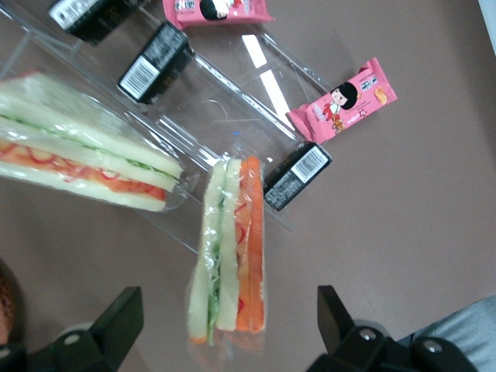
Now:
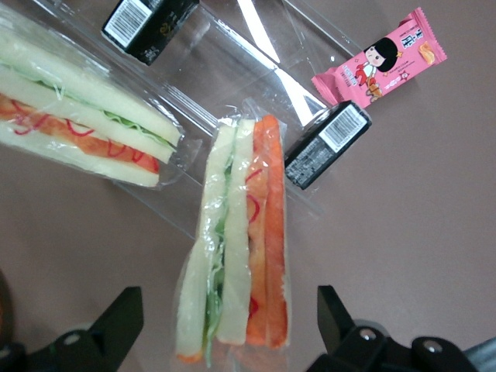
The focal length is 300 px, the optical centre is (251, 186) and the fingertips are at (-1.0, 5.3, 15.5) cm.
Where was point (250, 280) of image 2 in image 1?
[238, 287]
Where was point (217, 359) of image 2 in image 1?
[216, 341]
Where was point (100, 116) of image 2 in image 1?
[124, 163]
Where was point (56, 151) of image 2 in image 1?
[92, 191]
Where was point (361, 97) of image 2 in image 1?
[328, 130]
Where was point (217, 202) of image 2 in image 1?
[214, 230]
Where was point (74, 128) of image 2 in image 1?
[106, 174]
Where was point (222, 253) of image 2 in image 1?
[218, 268]
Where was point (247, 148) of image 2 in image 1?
[235, 185]
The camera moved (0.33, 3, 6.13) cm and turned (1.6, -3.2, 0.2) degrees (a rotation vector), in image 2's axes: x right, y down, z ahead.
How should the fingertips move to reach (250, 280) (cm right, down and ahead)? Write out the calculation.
In image 1: (238, 287)
Lens distortion: small
Without the rotation = (238, 287) rotated by (-1.6, 3.2, -0.2) degrees = (255, 296)
Shift in y = 296 - 280 = 16 px
Pixels from centre = 296 - 186 = 110 px
Depth = (focal length · move down - pixels from centre · move ahead) / shift = (300 · 3 - 110 · 6.13) / 16 = (900 - 674.3) / 16 = 225.7 / 16 = 14.1 cm
Right of the camera = (x - centre x) · depth / focal length = (250 - 251) · 14.1 / 300 = 0.0 cm
Down from the camera = (y - centre y) · depth / focal length = (280 - 186) · 14.1 / 300 = 4.4 cm
From the fingertips = (right, down, depth) - fingertips = (0.0, 4.4, 14.1) - (-1.0, 5.3, 15.5) = (1.0, -0.9, -1.4) cm
Is that point where the fingertips would close? maybe
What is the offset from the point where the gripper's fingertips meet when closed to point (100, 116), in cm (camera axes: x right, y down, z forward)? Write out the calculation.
In image 1: (124, 163)
Lens distortion: small
Without the rotation = (124, 163) rotated by (-1.6, 3.2, -0.2) degrees = (143, 172)
Shift in y = 172 - 116 = 56 px
Pixels from centre = 172 - 186 = -14 px
Depth = (focal length · move down - pixels from centre · move ahead) / shift = (300 · 3 - (-14) · 6.13) / 56 = (900 - (-85.82)) / 56 = 985.82 / 56 = 17.6 cm
Right of the camera = (x - centre x) · depth / focal length = (100 - 251) · 17.6 / 300 = -8.9 cm
Down from the camera = (y - centre y) · depth / focal length = (116 - 186) · 17.6 / 300 = -4.1 cm
From the fingertips = (right, down, depth) - fingertips = (-8.9, -4.1, 17.6) - (-1.0, 5.3, 15.5) = (-7.9, -9.4, 2.1) cm
Is that point where the fingertips would close? no
